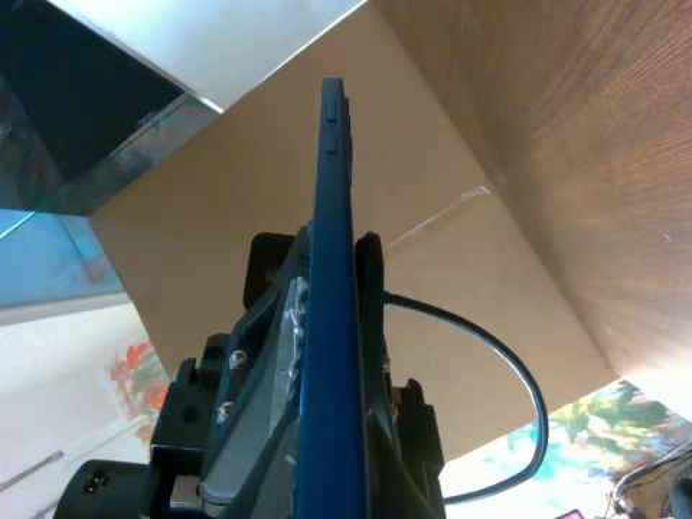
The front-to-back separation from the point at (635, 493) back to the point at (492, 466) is 32.5 cm.
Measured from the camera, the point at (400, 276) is 86.7 cm away.
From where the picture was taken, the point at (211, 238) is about 96.6 cm away.
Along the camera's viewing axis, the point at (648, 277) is 42.8 cm out.
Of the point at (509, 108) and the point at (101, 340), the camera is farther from the point at (101, 340).
